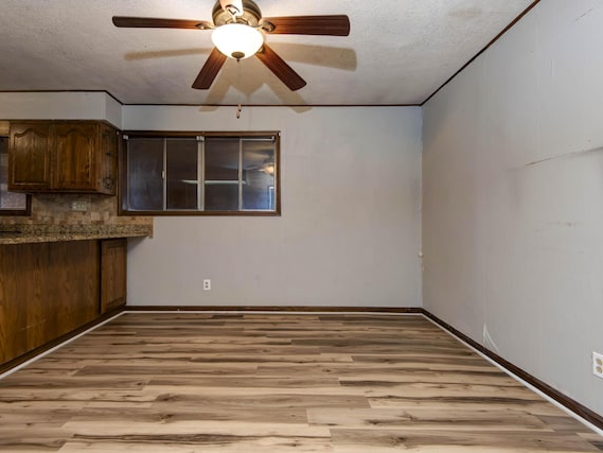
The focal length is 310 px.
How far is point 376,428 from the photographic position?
5.34 ft

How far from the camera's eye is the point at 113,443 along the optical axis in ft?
4.74

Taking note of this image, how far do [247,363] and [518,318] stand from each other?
1.92 m

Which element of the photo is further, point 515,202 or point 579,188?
point 515,202

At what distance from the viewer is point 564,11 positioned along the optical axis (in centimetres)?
184

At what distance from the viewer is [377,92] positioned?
11.0 ft

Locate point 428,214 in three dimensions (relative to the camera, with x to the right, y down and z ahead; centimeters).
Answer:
(140, -13, 353)

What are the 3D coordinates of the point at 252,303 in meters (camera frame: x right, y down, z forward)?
(-0.57, 0.90, 3.62)

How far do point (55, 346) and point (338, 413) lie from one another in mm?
2385

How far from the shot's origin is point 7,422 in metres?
1.57

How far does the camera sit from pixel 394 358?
8.11ft

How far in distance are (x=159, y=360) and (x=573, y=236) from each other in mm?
2798

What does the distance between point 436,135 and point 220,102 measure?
7.79ft

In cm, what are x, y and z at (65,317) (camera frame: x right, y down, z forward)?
(-204, 79, 261)

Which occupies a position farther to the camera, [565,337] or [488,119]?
[488,119]

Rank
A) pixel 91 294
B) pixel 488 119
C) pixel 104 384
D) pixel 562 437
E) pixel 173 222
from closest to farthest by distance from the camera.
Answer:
pixel 562 437, pixel 104 384, pixel 488 119, pixel 91 294, pixel 173 222

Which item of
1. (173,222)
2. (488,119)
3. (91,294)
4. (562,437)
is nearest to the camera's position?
(562,437)

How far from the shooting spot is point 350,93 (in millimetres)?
3362

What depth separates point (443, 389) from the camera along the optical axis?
2.01m

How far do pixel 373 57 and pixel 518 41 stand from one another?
997mm

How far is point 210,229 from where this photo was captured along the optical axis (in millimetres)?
3603

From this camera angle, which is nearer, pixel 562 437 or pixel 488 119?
pixel 562 437

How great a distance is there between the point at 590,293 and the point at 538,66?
138 centimetres
